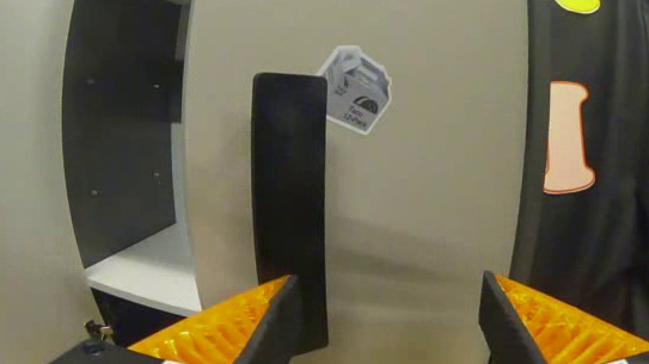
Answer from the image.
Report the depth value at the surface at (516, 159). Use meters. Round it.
0.25 meters.
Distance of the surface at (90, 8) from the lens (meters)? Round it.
0.35 meters.
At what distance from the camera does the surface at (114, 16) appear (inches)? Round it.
16 inches.
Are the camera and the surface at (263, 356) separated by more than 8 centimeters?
Yes.
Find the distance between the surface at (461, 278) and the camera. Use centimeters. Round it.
27 centimeters.
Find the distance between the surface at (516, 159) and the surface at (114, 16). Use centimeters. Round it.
49 centimeters.
